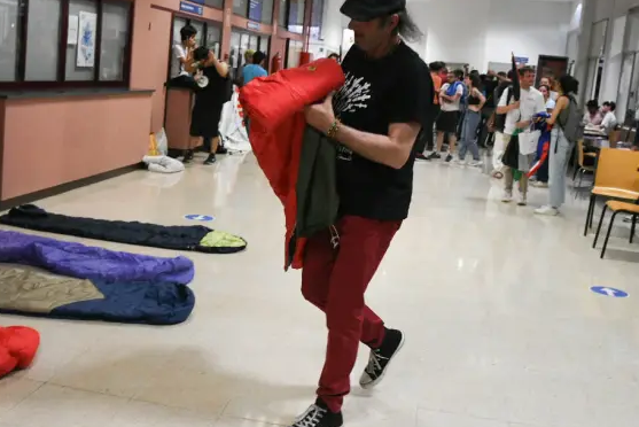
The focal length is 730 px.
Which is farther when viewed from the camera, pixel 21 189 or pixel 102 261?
pixel 21 189

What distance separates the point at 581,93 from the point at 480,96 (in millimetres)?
7819

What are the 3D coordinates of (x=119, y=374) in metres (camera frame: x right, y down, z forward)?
(-0.82, 0.66, 3.00)

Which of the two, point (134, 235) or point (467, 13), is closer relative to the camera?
point (134, 235)

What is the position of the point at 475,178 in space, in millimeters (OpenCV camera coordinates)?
(2132, -489, 10182)

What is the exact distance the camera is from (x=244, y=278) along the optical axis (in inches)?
178

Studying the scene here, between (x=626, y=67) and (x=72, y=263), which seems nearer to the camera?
(x=72, y=263)

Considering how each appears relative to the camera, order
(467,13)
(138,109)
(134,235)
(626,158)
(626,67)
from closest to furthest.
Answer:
(134,235)
(626,158)
(138,109)
(626,67)
(467,13)

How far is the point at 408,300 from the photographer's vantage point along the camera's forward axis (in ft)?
14.6

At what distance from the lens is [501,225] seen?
7.01 metres

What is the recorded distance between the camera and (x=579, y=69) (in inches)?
691

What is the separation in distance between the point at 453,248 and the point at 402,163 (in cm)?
356

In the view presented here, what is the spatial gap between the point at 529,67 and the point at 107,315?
5.69 meters

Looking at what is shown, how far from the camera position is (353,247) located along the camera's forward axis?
2533 millimetres

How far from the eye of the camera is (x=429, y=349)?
3.67 metres

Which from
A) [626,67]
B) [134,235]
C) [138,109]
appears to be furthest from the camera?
[626,67]

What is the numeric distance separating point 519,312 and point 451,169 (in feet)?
22.3

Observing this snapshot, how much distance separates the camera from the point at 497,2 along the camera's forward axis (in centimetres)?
2215

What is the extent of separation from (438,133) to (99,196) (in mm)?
7300

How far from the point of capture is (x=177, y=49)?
9612mm

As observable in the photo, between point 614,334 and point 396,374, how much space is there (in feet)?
5.02

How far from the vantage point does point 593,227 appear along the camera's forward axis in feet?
24.0

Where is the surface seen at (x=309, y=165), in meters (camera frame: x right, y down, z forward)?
(-0.04, -0.16, 2.49)
